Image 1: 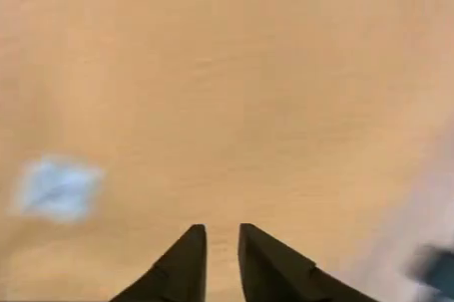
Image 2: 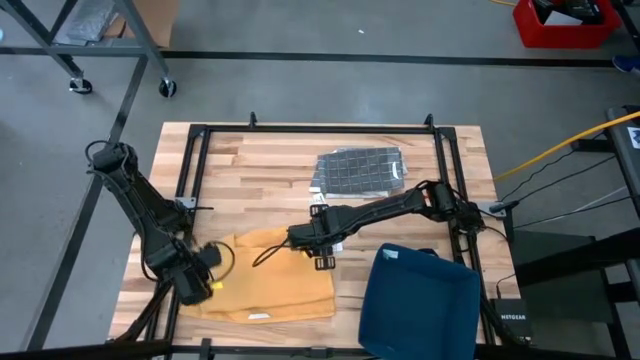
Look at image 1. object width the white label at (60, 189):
4.4 cm
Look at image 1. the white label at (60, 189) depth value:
18.5 cm
